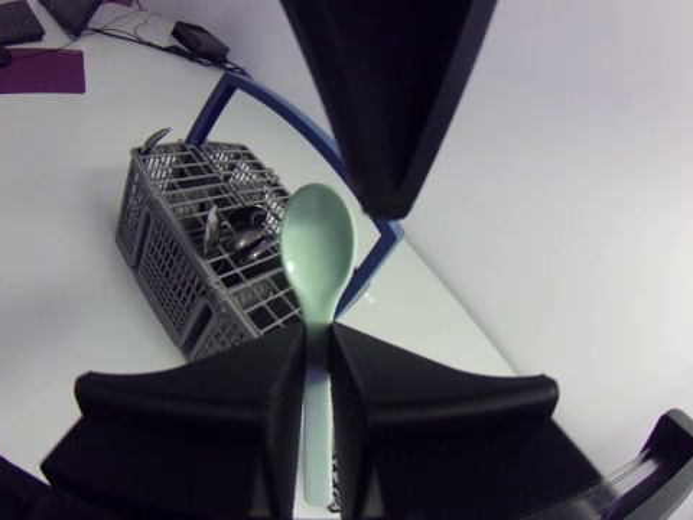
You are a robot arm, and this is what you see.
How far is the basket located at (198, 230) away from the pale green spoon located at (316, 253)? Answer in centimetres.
16.0 cm
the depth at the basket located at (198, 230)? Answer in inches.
8.9 in
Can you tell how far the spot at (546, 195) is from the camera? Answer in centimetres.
57.8 cm
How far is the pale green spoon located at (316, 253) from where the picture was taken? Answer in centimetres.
10.2 cm
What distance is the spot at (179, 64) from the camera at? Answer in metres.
0.699 m
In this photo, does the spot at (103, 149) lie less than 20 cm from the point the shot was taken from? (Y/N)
N
